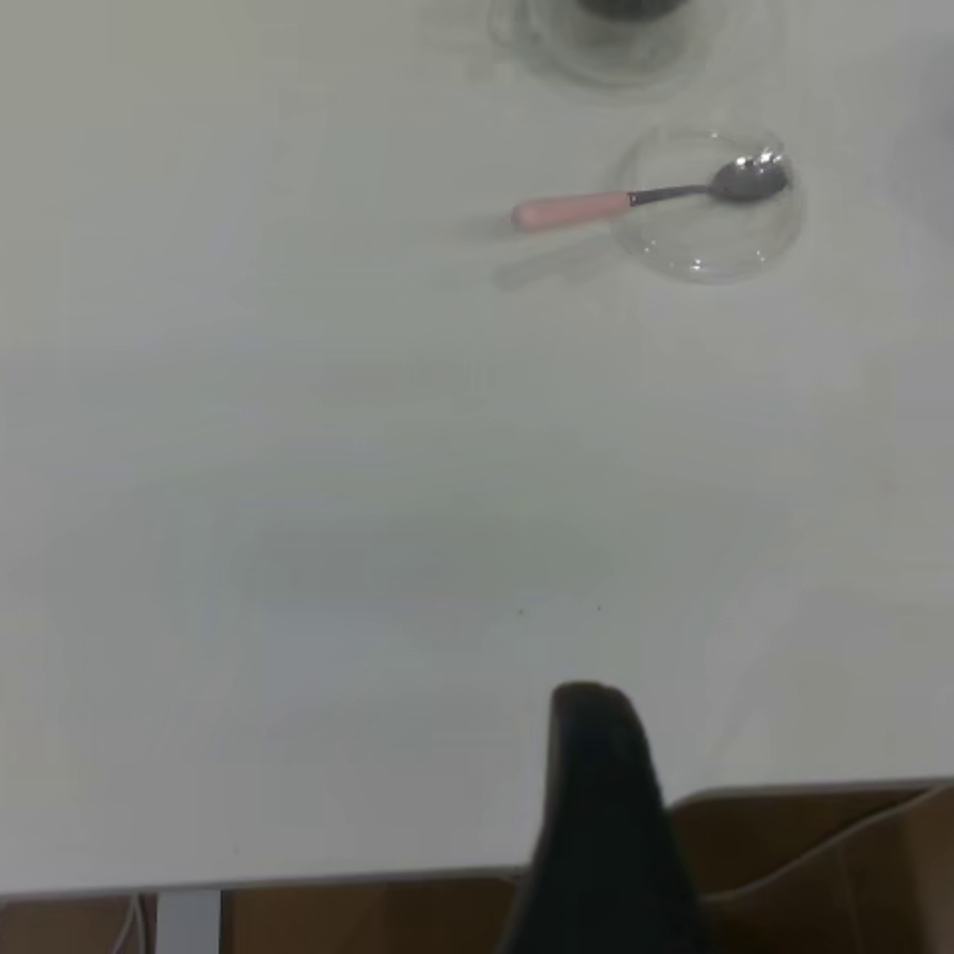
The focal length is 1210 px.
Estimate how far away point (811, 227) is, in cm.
57.5
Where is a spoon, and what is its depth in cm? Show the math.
Location: (752, 177)
Edge pixels: (517, 227), (785, 171)
Span in the image = √((785 − 517)² + (227 − 171)²) = 274 px
Real span ≈ 13.3 cm
Distance from the camera = focal length × real span / span in the image = 1210 × 13.3 / 274 = 58.7 cm
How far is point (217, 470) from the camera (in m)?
0.527
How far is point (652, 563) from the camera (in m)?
0.504
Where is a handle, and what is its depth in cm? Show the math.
Location: (567, 209)
Edge pixels: (513, 219), (630, 198)
Span in the image = √((630 − 513)² + (219 − 198)²) = 119 px
Real span ≈ 5.6 cm
Distance from the camera = focal length × real span / span in the image = 1210 × 5.6 / 119 = 56.9 cm
